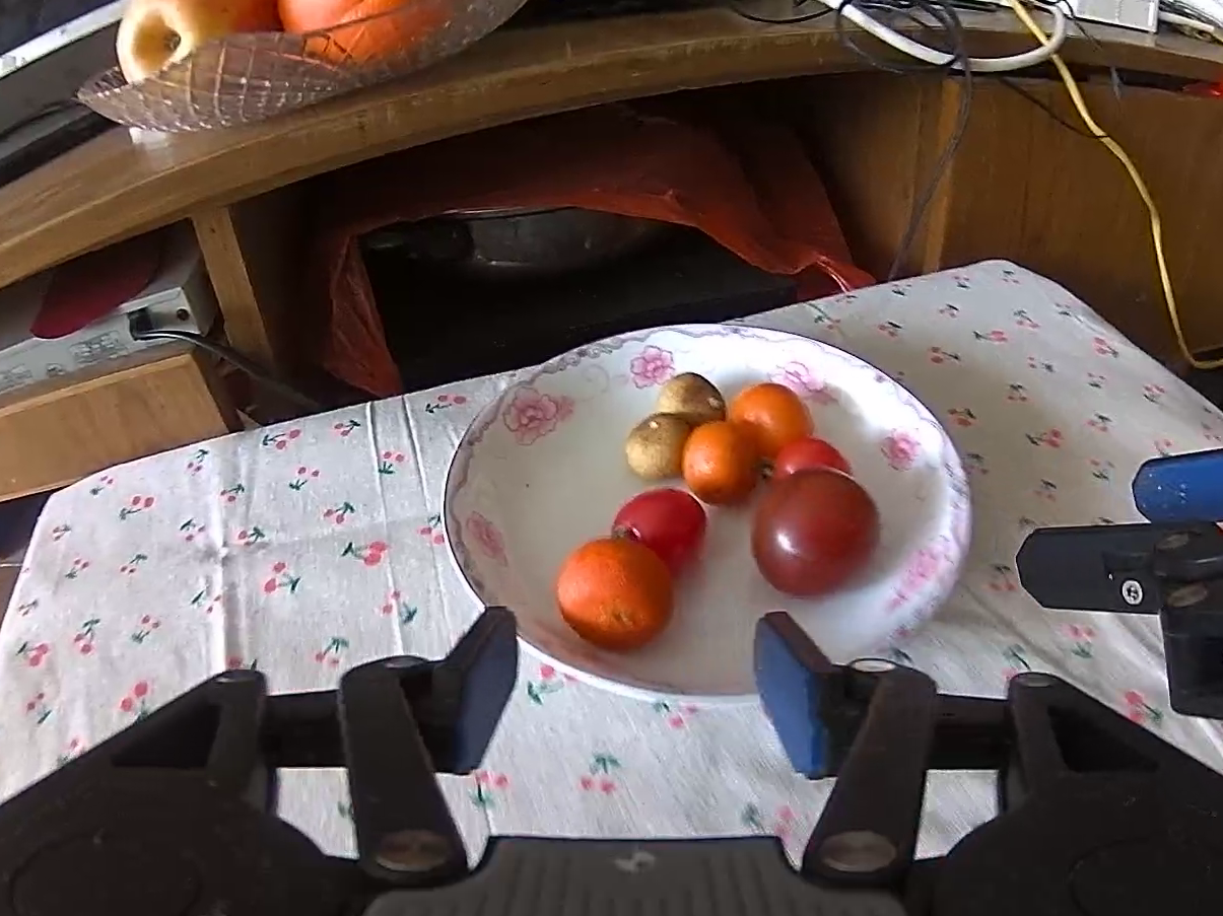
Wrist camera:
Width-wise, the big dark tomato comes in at 1.7 in.
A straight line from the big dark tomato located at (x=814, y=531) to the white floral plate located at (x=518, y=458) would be 4.7 in long.
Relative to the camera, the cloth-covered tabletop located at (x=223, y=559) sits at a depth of 10.8 in.
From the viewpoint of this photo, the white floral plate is 11.5 in away.
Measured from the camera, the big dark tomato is 9.1 in away.
